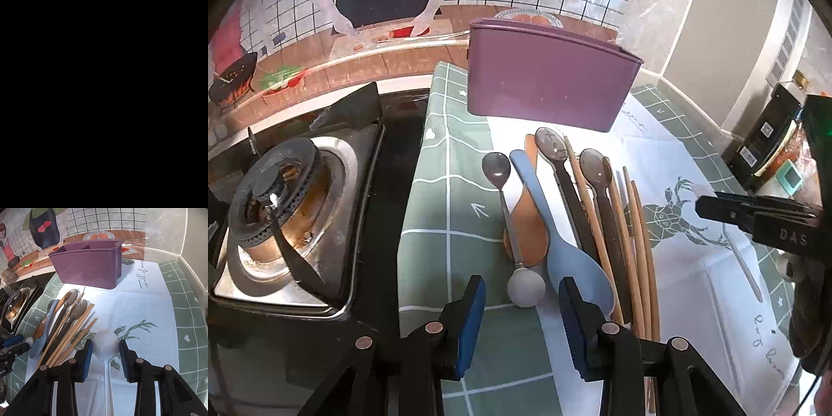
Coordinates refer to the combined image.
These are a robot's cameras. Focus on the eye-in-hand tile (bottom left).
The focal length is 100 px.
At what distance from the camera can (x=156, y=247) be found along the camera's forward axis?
0.26 m

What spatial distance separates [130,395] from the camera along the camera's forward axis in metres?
0.10

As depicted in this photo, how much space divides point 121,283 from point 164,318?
0.445 ft

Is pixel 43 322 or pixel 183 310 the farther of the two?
pixel 43 322

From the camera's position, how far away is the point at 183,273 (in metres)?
0.22

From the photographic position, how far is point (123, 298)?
0.22 m

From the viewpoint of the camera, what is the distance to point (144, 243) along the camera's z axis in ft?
0.85

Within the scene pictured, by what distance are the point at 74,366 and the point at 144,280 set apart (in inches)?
10.15

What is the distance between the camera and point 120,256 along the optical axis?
211 millimetres

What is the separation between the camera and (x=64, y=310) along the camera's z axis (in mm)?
214

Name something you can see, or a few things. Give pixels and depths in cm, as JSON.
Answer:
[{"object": "purple divided caddy", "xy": [87, 267], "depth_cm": 20.3}, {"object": "white plastic spoon", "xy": [106, 344], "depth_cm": 11.2}, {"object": "white cloth", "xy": [138, 312], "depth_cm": 19.1}]

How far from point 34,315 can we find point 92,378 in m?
0.20

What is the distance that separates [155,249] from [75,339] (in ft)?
1.22

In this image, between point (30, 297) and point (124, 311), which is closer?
point (124, 311)

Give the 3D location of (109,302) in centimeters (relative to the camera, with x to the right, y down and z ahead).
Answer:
(1.1, -2.2, 21.5)

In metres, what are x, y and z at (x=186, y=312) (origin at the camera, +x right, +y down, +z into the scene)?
(0.183, 0.000, 0.164)

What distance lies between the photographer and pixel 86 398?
0.353ft

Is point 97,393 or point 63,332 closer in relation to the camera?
point 97,393
